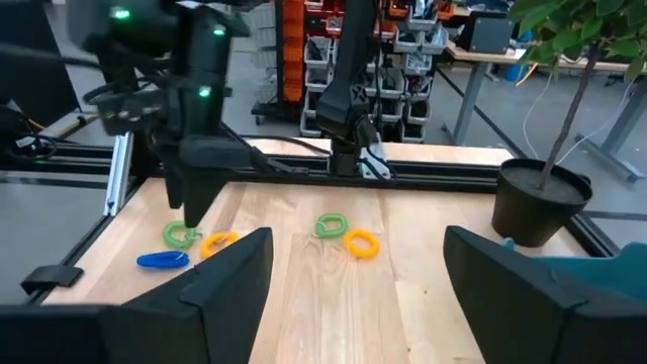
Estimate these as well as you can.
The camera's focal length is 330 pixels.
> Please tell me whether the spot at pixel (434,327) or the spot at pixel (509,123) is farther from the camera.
The spot at pixel (509,123)
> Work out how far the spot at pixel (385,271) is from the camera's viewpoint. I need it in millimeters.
About 437 mm
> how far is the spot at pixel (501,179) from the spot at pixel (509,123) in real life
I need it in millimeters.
About 2952 mm
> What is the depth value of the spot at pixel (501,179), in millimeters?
About 476 mm
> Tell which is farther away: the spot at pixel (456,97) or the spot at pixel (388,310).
The spot at pixel (456,97)
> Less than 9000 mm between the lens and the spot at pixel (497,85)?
Yep
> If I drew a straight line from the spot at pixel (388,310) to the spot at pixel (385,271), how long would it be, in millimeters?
About 60 mm
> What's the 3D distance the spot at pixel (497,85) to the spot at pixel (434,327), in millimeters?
About 4205 mm
